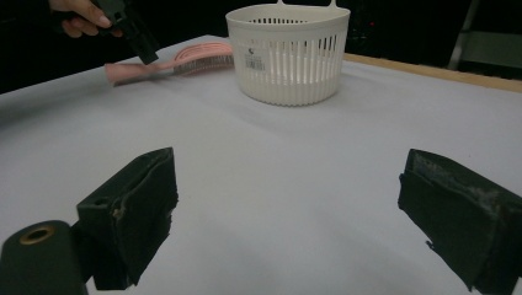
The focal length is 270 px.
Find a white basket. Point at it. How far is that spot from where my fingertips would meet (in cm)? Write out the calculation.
Where the fingertips would meet: at (281, 162), depth ≈ 11.2 cm
White basket: at (287, 37), depth ≈ 28.8 cm
Forward = object depth − fingertip depth = 28.8 − 11.2 = 17.6 cm
Right of the fingertips ≈ 2.0 cm
Down from the fingertips ≈ -12.5 cm
Total distance = √(forward² + right² + down²) = √(17.6² + 2.0² + (-12.5)²) = 21.7 cm
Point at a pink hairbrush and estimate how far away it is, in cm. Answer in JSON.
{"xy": [203, 55], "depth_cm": 46.4}
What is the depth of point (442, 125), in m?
0.287
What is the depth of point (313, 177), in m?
0.237
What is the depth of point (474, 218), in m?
0.062
